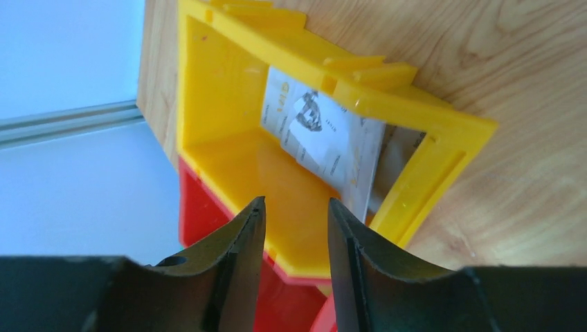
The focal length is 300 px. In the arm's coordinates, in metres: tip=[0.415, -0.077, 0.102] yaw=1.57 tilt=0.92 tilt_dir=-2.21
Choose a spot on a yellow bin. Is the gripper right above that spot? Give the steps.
Yellow bin: at (241, 36)
Spot straight below the gripper: (375, 167)
Gap right in the picture ≈ -0.043 m
Gap up in the picture ≈ 0.078 m
Picture right, in the arm's axes = (cos(yaw), sin(yaw)) = (cos(1.57), sin(1.57)) = (0.001, 1.000)
Picture up, in the arm's axes = (-sin(yaw), cos(yaw)) = (-1.000, 0.001)
Move = gap right * picture right + gap up * picture up = -0.043 * (0.001, 1.000) + 0.078 * (-1.000, 0.001) = (-0.078, -0.043) m
New position = tip + move = (0.415, -0.077) + (-0.078, -0.043) = (0.337, -0.120) m
Length of the move = sqrt((-0.078)^2 + (-0.043)^2) = 0.089 m
Lined up (within 0.02 m)? 0.089 >= 0.02, so no
